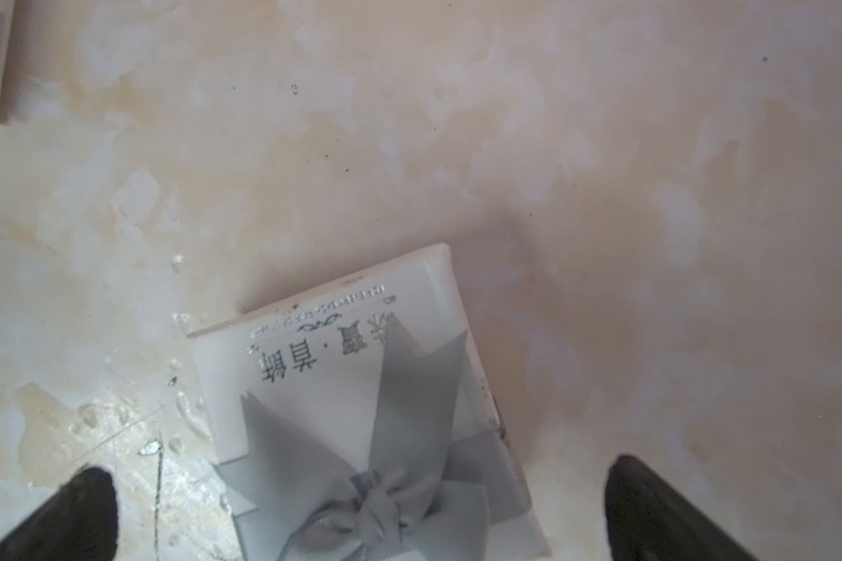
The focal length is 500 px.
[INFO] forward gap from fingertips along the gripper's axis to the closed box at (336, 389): 1.4 in
